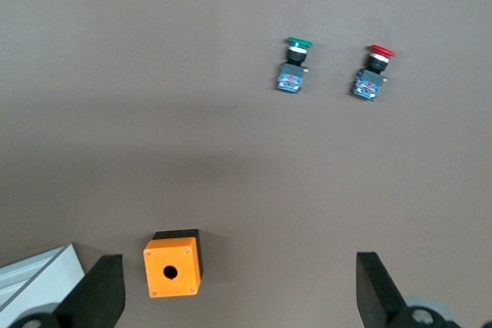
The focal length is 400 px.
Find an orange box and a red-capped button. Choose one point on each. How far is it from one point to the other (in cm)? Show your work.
Orange box: pixel (173, 262), depth ≈ 58.0 cm
Red-capped button: pixel (373, 72), depth ≈ 58.0 cm
Difference in the image plane ≈ 40.6 cm
Depth difference = 58.0 - 58.0 = 0.0 cm
Straight-line distance = √(difference in the image plane² + depth difference²) = √(40.6² + 0.0²) = 40.6 cm
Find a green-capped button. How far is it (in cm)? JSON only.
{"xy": [294, 64], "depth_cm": 58.2}
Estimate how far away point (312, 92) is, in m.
0.60
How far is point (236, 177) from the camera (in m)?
0.62
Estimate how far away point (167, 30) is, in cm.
59.5
